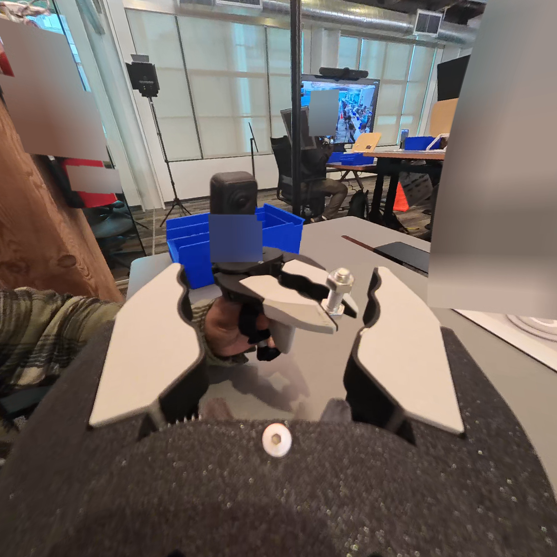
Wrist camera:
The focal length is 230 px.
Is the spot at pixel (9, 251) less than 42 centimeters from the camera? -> no
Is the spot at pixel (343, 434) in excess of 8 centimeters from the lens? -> no
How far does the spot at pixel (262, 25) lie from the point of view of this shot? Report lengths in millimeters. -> Looks like 4189 millimeters.
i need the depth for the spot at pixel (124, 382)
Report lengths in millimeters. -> Looks like 64 millimeters.
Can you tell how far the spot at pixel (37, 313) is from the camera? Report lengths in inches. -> I'd say 11.3 inches.
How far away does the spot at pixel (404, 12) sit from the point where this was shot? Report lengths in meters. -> About 4.391 meters.
